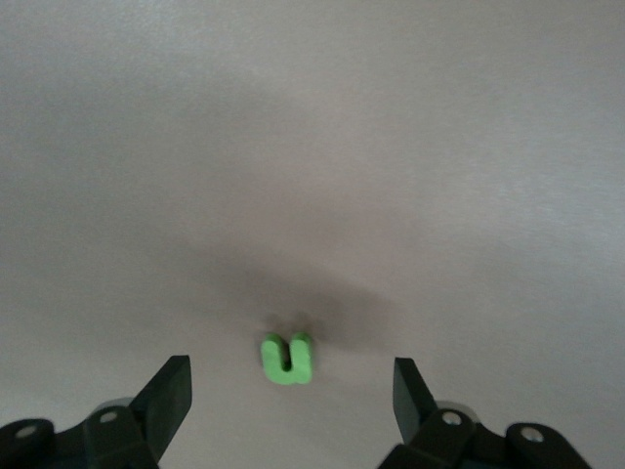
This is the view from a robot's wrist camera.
please estimate depth for the point at (x=424, y=344) -> ~183 millimeters
In this picture, how far from the camera is the point at (x=188, y=242)? -> ~182 millimeters
Roughly how far is the point at (x=108, y=176) from the point at (x=527, y=403) in the actual scene? -> ~230 millimeters
Say the depth of the point at (x=108, y=176). -> ~178 millimeters
How long would a straight line from the point at (x=588, y=201) to the point at (x=188, y=242) be? -> ~180 millimeters
From the camera, how far is the point at (x=22, y=211)? -> ~187 millimeters
Identify whichever of the point at (x=588, y=201) and the point at (x=134, y=318) lies farther from the camera. -> the point at (x=134, y=318)
Along the viewing direction, how far away is the point at (x=527, y=403)? -> ~184 millimeters
